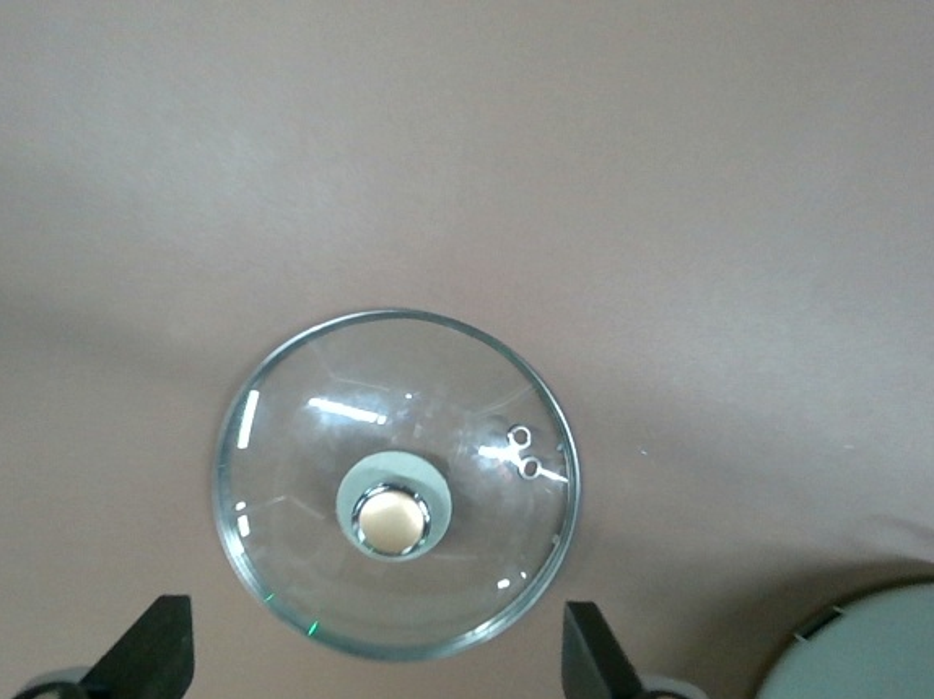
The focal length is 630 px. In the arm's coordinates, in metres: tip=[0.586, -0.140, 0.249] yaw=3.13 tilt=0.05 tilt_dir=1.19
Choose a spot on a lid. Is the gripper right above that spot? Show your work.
Lid: at (397, 475)
Spot straight below the gripper: (410, 439)
Gap right in the picture ~ -0.006 m
Gap up in the picture ~ -0.013 m
Picture right, in the arm's axes = (cos(yaw), sin(yaw)) = (cos(3.13), sin(3.13)) = (-1.000, 0.012)
Picture up, in the arm's axes = (-sin(yaw), cos(yaw)) = (-0.012, -1.000)
Move = gap right * picture right + gap up * picture up = -0.006 * (-1.000, 0.012) + (-0.013) * (-0.012, -1.000) = (0.006, 0.013) m
Goal = tip + move = (0.586, -0.140) + (0.006, 0.013) = (0.592, -0.127) m
Distance to move = sqrt(0.006**2 + 0.013**2) = 0.014 m
Lined up (within 0.02 m)? 0.014 < 0.02, so yes
